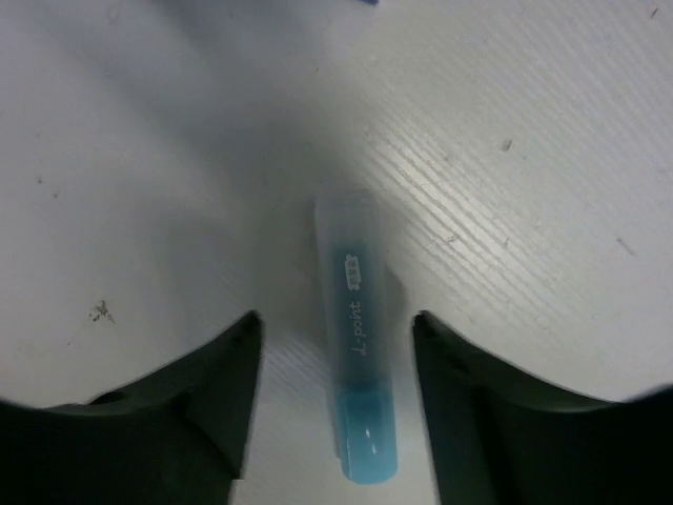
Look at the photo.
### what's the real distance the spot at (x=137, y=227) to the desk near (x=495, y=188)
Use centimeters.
About 13.4 cm

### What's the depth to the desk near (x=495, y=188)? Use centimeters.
About 15.1 cm

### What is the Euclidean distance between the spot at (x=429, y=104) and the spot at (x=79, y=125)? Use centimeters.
About 12.4 cm

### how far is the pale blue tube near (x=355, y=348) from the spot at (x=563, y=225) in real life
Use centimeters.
About 9.0 cm

